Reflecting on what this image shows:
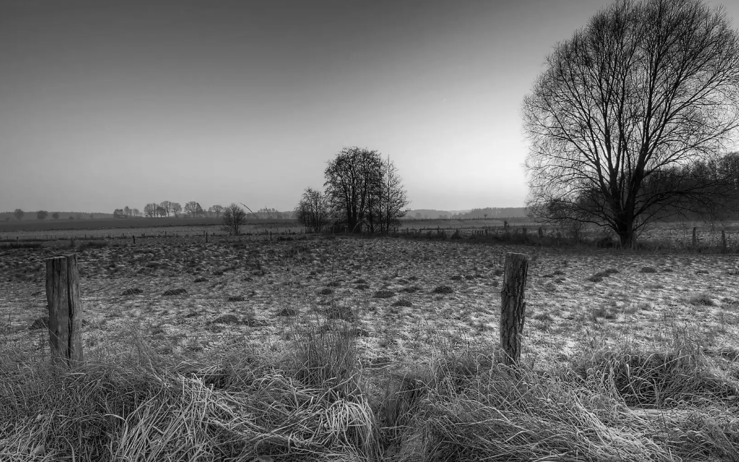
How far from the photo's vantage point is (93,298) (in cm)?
959

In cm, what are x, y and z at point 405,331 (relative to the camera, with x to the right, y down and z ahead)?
(65, 179, 620)

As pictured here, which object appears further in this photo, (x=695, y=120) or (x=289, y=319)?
(x=695, y=120)

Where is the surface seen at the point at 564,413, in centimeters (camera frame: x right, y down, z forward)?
(151, 141, 265)

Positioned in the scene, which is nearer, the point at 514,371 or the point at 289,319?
the point at 514,371

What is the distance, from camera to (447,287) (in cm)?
993

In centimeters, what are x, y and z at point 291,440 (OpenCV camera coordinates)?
(-61, 163, 274)

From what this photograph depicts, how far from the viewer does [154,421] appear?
2.83 meters

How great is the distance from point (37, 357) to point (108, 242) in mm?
35843

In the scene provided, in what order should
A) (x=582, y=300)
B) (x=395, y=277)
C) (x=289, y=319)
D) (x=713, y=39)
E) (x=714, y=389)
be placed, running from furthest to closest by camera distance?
(x=713, y=39), (x=395, y=277), (x=582, y=300), (x=289, y=319), (x=714, y=389)

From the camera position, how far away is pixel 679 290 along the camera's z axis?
29.0ft

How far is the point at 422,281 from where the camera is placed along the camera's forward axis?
37.5 feet

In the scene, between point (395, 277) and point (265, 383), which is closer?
point (265, 383)

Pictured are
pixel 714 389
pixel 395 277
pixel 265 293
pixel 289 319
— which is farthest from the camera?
pixel 395 277

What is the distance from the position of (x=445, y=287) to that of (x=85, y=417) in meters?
8.29

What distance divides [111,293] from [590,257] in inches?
733

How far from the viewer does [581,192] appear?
18502 millimetres

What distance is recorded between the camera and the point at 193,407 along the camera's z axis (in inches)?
115

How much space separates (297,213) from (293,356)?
4516cm

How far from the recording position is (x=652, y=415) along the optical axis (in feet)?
9.54

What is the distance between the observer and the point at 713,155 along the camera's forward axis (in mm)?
16171

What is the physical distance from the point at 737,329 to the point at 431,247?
1766 centimetres

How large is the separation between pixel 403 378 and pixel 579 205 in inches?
740
